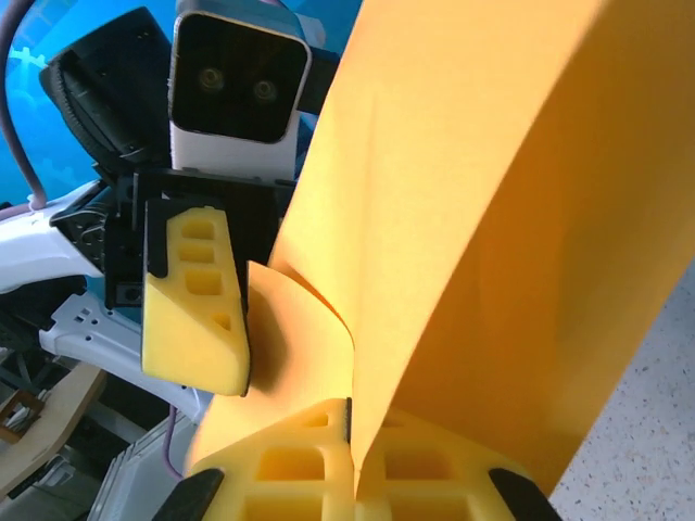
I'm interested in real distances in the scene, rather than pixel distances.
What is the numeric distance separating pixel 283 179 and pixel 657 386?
1.138 feet

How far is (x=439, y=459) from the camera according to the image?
0.069m

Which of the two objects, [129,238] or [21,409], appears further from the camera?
[21,409]

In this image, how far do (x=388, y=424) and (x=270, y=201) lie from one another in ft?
0.382

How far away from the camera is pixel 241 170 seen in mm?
176

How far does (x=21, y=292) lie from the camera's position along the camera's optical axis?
42.0 cm

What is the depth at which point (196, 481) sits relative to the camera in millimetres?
60

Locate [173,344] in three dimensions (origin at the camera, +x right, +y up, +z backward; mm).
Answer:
(-50, -23, -120)

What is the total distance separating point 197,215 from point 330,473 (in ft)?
0.355

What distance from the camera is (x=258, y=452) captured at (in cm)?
6.9

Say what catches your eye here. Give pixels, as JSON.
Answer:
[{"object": "paper", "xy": [489, 217]}]

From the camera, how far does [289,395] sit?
0.390 feet

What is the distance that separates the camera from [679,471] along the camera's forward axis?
29.4cm

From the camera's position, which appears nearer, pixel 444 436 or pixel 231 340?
pixel 444 436

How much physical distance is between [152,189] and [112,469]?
1.012 metres

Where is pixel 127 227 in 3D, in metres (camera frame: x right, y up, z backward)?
(-0.089, 0.015, -0.169)

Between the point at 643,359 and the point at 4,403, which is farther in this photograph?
the point at 4,403

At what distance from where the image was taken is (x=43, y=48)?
1.578 feet
